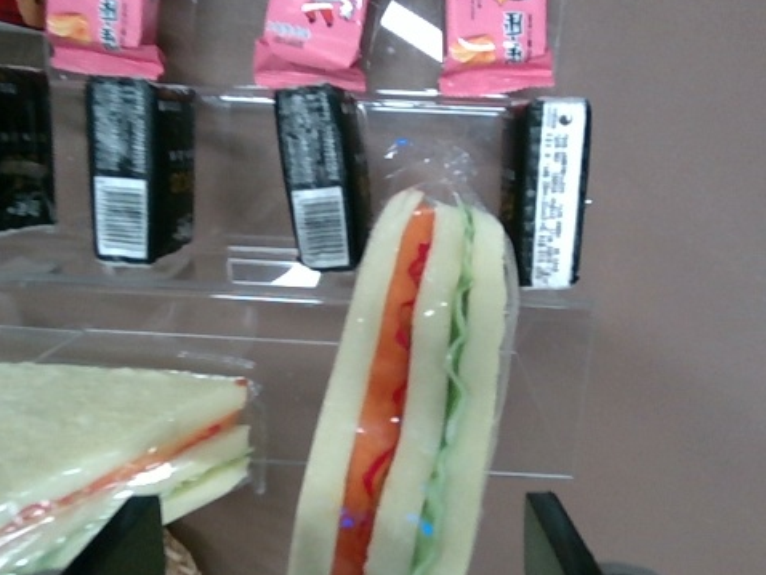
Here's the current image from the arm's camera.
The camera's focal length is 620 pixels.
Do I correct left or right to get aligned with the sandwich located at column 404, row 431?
Right.

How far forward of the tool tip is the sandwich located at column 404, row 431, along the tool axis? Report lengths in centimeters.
Approximately 3.0 cm.

